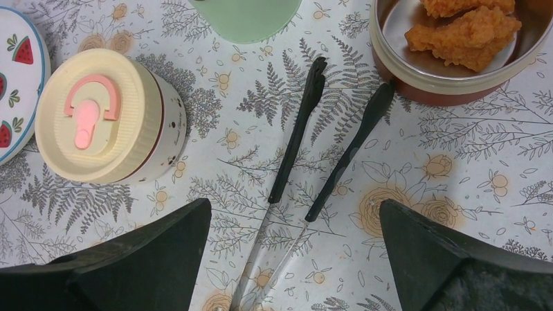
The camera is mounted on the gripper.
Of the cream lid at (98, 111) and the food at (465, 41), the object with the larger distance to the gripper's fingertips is the cream lid.
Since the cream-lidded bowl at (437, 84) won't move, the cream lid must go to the right in the image to meet it.
